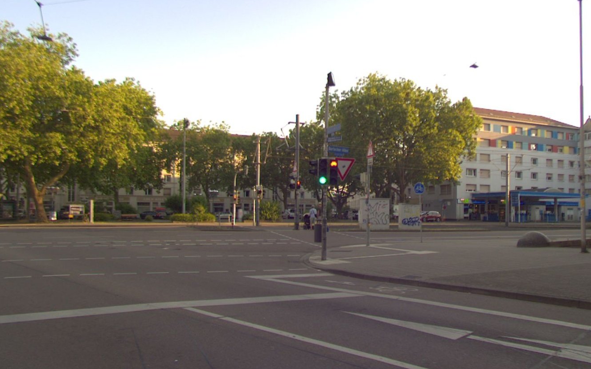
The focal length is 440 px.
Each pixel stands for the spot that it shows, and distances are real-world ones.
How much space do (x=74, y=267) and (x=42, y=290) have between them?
392cm

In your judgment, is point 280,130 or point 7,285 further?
point 280,130

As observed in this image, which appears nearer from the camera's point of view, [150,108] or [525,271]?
[525,271]

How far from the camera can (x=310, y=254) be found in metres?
17.2

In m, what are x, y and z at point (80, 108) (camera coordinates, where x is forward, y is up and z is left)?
(46.30, 7.25, 21.11)

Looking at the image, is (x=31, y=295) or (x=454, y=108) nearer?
(x=31, y=295)

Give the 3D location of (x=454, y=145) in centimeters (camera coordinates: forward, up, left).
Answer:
(5425, 474, -1997)

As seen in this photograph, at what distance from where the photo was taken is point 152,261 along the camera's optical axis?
1395cm

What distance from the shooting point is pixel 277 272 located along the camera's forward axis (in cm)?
1149

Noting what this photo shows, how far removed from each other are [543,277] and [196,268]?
8616 millimetres

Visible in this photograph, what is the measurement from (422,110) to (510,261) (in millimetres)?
47984

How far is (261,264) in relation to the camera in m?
13.6

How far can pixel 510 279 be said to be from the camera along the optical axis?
8.66m

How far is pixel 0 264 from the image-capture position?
42.4 ft

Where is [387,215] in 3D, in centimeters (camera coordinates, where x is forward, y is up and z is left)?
(2993, -202, -633)

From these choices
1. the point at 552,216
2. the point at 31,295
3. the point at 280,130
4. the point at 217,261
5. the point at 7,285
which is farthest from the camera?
the point at 552,216

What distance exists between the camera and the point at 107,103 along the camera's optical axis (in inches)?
1903

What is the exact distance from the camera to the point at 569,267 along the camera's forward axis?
10.1 meters

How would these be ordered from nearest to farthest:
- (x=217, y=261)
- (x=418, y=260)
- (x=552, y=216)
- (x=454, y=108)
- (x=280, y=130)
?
(x=418, y=260) → (x=217, y=261) → (x=280, y=130) → (x=454, y=108) → (x=552, y=216)

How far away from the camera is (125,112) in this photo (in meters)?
54.3

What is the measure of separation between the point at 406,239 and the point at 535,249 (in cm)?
994

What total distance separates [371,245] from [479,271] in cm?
1042

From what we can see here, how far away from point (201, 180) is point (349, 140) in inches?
1141
